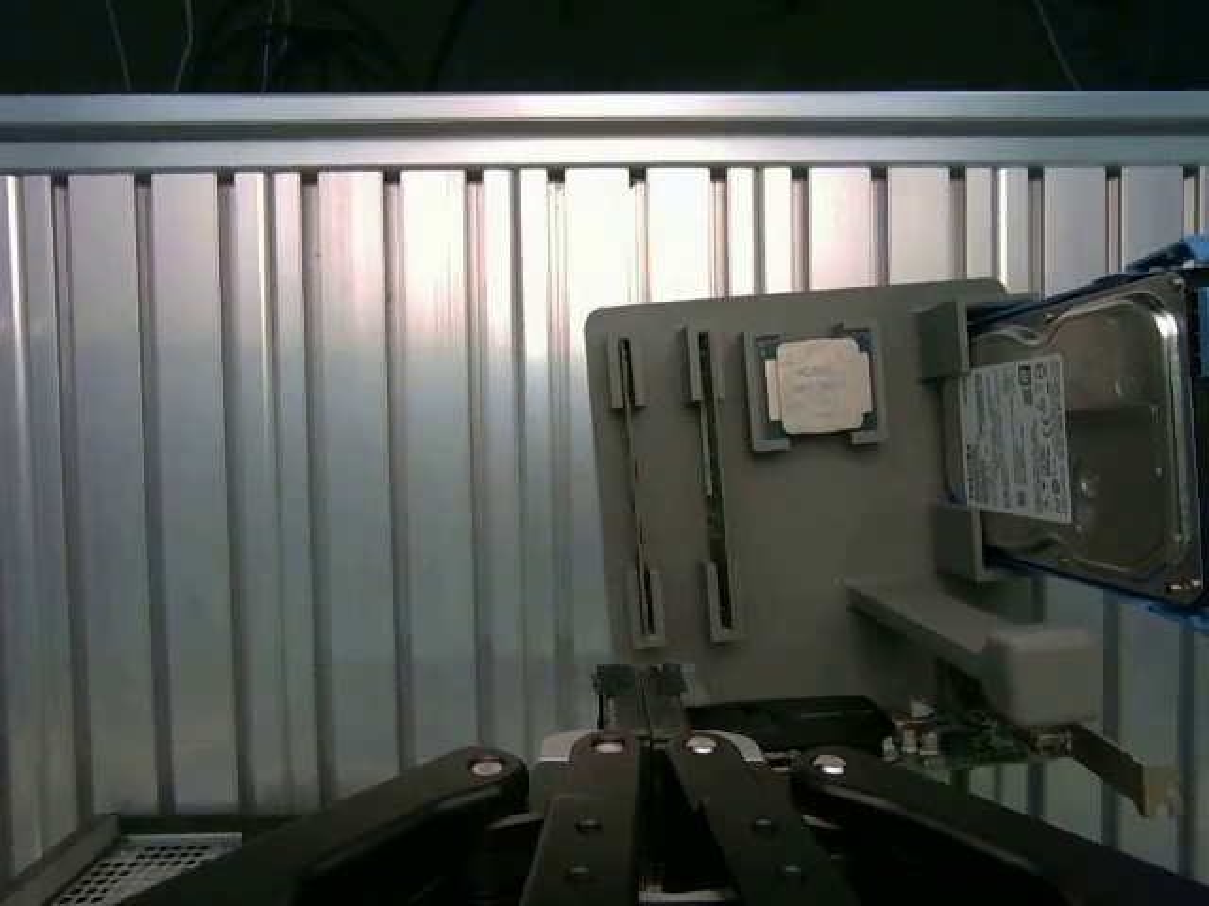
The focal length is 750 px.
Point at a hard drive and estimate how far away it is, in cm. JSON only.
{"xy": [1072, 410], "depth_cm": 26.0}
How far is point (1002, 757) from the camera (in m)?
0.293
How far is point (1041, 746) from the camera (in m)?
0.289
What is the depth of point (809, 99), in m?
0.364
